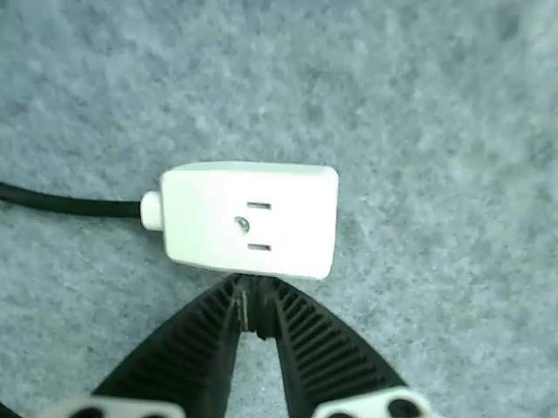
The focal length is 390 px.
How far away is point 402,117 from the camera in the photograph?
0.113 metres

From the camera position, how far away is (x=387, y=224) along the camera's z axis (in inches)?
5.13

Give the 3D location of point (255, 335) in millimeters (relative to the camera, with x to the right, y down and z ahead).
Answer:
(-13, 50, 157)

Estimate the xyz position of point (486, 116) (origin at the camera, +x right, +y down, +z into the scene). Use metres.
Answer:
(0.056, -0.027, 0.112)

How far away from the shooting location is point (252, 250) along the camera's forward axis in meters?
0.104

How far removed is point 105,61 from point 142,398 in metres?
0.086

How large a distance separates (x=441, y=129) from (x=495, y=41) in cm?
2.5

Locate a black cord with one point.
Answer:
(61,201)

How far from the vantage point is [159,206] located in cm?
11.5

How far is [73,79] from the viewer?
11.0 cm

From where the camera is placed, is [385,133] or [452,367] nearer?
[385,133]

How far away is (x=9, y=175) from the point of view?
0.124 metres

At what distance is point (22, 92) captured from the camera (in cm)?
11.2

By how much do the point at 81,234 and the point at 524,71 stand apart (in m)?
0.145

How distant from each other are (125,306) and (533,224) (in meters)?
0.147

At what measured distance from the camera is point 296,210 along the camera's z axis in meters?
0.098

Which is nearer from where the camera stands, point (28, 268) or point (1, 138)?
point (1, 138)

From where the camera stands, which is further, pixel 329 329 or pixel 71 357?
pixel 71 357
